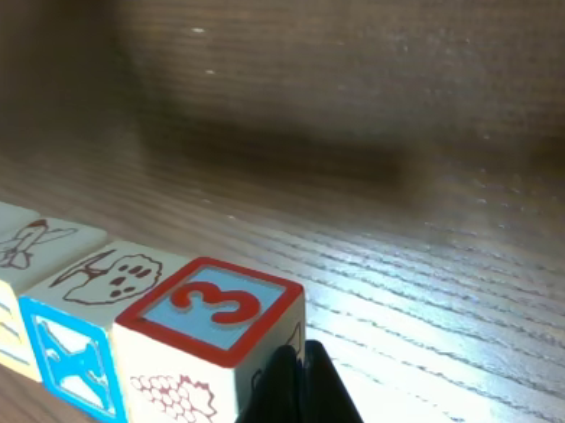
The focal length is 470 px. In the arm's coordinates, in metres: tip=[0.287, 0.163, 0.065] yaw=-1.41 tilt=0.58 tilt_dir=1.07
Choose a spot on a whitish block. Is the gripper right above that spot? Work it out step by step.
Whitish block: at (207, 331)
Where the gripper would land: (389, 294)
Gap right in the image ≈ -0.014 m
Gap up in the image ≈ 0.010 m (as if seen from straight overhead; perspective puts the point's pixel below the landing spot)
Image right, in the arm's axes = (cos(yaw), sin(yaw)) = (cos(-1.41), sin(-1.41)) = (0.160, -0.987)
Image up, in the arm's axes = (-sin(yaw), cos(yaw)) = (0.987, 0.160)
Move = gap right * image right + gap up * image up = -0.014 * (0.160, -0.987) + 0.010 * (0.987, 0.160) = (0.008, 0.015) m
Target = tip + move = (0.287, 0.163) + (0.008, 0.015) = (0.295, 0.178) m
Length of the move = sqrt(0.008^2 + 0.015^2) = 0.017 m
Lined up (within 0.02 m)? 0.017 < 0.02, so yes
